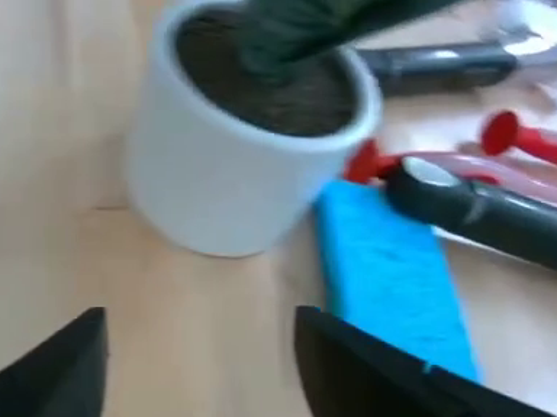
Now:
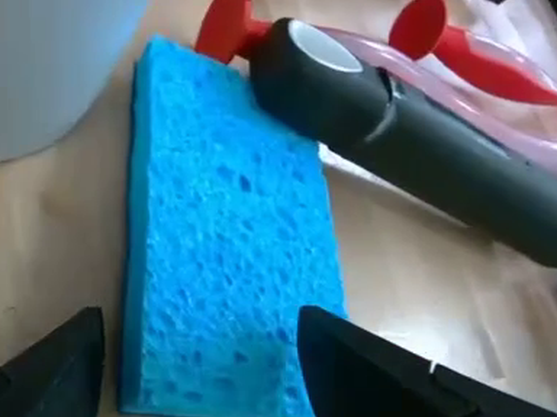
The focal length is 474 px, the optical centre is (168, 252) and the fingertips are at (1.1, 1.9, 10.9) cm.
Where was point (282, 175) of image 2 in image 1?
[412, 249]
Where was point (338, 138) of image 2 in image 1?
[447, 223]
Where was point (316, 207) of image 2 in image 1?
[438, 267]
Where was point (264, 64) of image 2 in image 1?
[394, 184]
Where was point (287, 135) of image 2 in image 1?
[414, 224]
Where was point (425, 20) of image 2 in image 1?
[502, 130]
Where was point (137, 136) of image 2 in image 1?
[327, 236]
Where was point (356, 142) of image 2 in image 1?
[459, 224]
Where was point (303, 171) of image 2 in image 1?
[426, 245]
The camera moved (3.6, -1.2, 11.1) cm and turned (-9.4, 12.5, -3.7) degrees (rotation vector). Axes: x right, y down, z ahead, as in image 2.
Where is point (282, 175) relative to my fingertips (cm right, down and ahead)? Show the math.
Same point in image 1: (412, 249)
Lens distortion: small, but the shift is too small to rely on once the turn is undone
Depth ≈ 13.8 cm
Right of the camera = (x - centre x) · depth / focal length = (282 - 168) · 13.8 / 474 = 3.3 cm
Down from the camera = (y - centre y) · depth / focal length = (175 - 252) · 13.8 / 474 = -2.2 cm
From the fingertips = (right, down, depth) - fingertips = (3.3, -2.2, 13.8) - (1.1, 1.9, 10.9) = (2.2, -4.1, 2.9) cm
Would closing now pinch that exact spot? no
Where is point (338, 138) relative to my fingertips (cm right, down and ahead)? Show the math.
Same point in image 1: (447, 223)
Lens distortion: small
With the camera's turn undone = (447, 223) rotated by (9.4, -12.5, 3.7) degrees = (329, 164)
Disparity in y = 164 - 138 = 26 px
Pixels from centre = 164 - 252 = -88 px
Depth = (focal length · move down - pixels from centre · move ahead) / disparity = (474 · (-1.2) - (-88) · 11.1) / 26 = (-568.8 - (-976.8)) / 26 = 408 / 26 = 15.7 cm
Right of the camera = (x - centre x) · depth / focal length = (338 - 168) · 15.7 / 474 = 5.6 cm
Down from the camera = (y - centre y) · depth / focal length = (138 - 252) · 15.7 / 474 = -3.8 cm
From the fingertips = (right, down, depth) - fingertips = (5.6, -3.8, 15.7) - (1.1, 1.9, 10.9) = (4.5, -5.7, 4.8) cm
Would closing now pinch that exact spot? no
